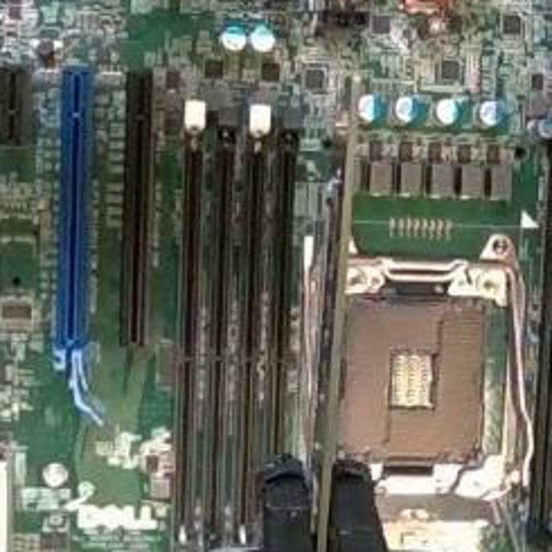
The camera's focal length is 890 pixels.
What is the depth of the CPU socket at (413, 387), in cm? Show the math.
True size ≈ 5.7 cm
Edge pixels: (410, 465), (417, 301)
Apparent size = sqrt((417 - 410)^2 + (465 - 301)^2) = 164 px
Depth = focal length * true size / apparent size = 890 * 5.7 / 164 = 30.9 cm
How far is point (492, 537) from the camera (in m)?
0.309
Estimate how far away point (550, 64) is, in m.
0.302
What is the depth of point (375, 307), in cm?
30.1
